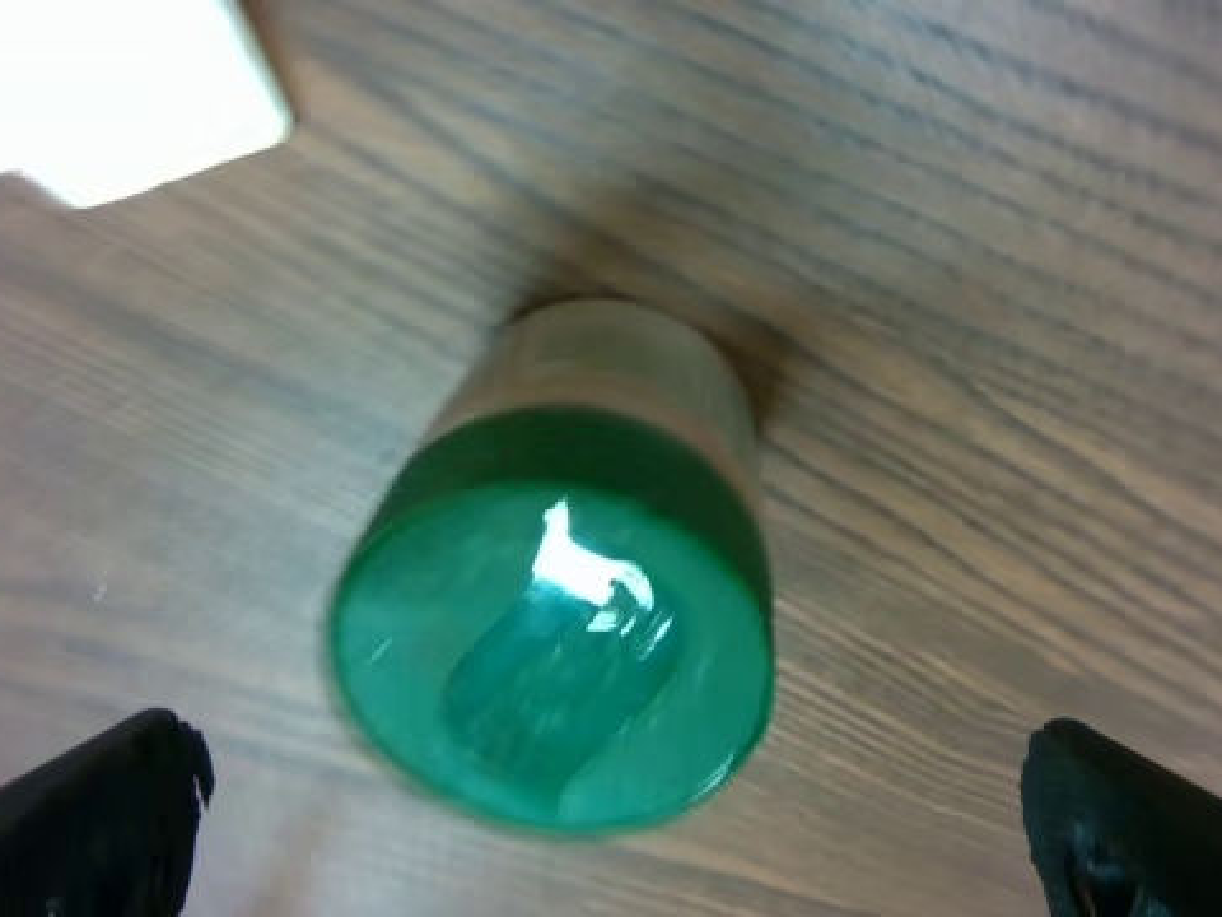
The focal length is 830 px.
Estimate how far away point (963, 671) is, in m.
0.216
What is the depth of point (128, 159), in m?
0.160
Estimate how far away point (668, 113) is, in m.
0.161
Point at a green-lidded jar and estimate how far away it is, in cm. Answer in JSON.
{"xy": [553, 610], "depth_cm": 11.2}
